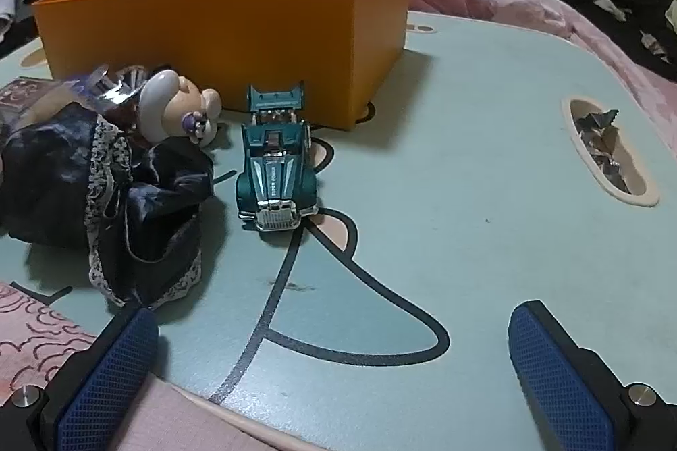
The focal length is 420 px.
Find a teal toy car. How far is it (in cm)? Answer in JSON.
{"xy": [279, 183], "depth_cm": 13.8}
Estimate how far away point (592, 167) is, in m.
0.172
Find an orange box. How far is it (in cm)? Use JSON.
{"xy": [264, 19], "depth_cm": 17.5}
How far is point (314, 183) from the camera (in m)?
0.146
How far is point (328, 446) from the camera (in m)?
0.087
